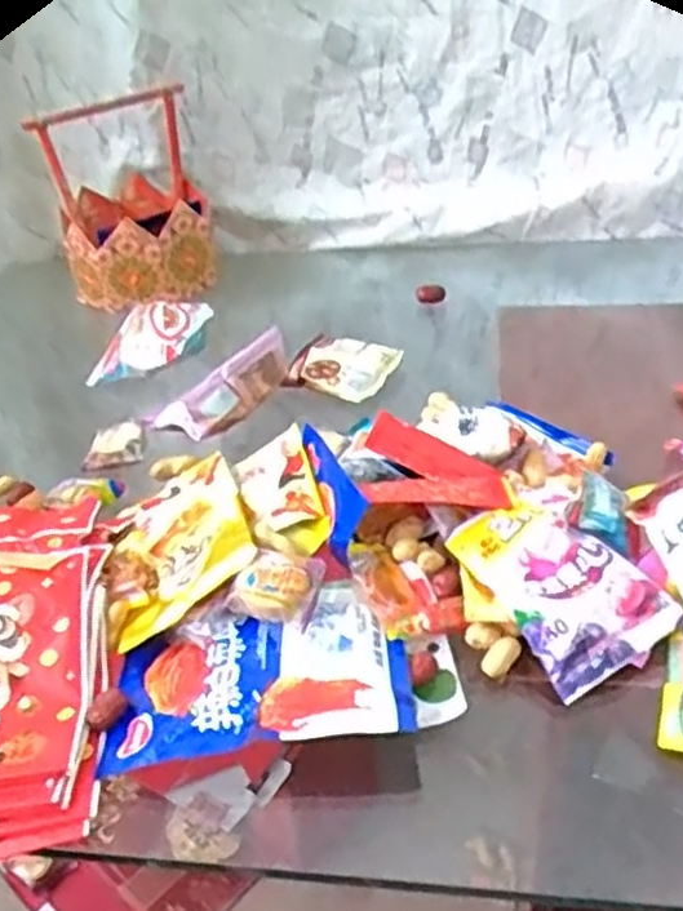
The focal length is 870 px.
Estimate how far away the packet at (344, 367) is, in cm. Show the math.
Opposite edges: (301, 367), (397, 367)
Actual size ~ 9.0 cm
Size in the image = 397 - 301 = 96 px
Distance from the camera = focal length * actual size / size in the image = 870 * 9.0 / 96 = 81.6 cm
